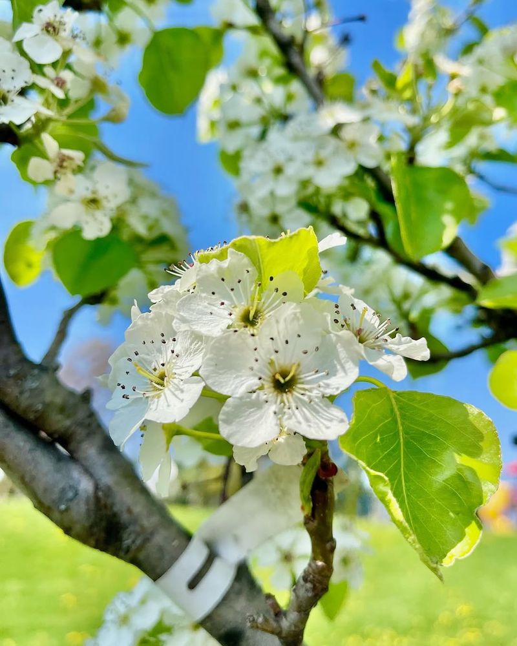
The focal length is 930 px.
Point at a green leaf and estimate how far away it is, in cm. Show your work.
Location: (426, 466)
Edge pixels: (384, 387), (472, 549)
Size in the image = √((472 − 384)² + (549 − 387)²) = 184 px
Actual size ≈ 3.1 cm
Distance from the camera = focal length × actual size / size in the image = 930 × 3.1 / 184 = 15.7 cm
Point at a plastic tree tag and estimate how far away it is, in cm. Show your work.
Location: (254, 513)
Edge pixels: (212, 548), (301, 469)
Size in the image = √((301 − 212)² + (548 − 469)²) = 119 px
Actual size ≈ 2.4 cm
Distance from the camera = focal length × actual size / size in the image = 930 × 2.4 / 119 = 18.8 cm
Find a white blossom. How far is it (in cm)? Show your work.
Location: (280, 378)
Edge pixels: (221, 410), (354, 342)
Size in the image = √((354 − 221)² + (410 − 342)²) = 149 px
Actual size ≈ 2.4 cm
Distance from the camera = focal length × actual size / size in the image = 930 × 2.4 / 149 = 15.0 cm
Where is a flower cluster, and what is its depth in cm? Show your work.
Location: (250, 351)
Edge pixels: (108, 379), (423, 340)
Size in the image = √((423 − 108)² + (379 − 340)²) = 317 px
Actual size ≈ 5.3 cm
Distance from the camera = focal length × actual size / size in the image = 930 × 5.3 / 317 = 15.5 cm
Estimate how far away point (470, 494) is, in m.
0.153
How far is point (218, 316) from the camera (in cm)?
15.4
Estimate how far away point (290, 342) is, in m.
0.150
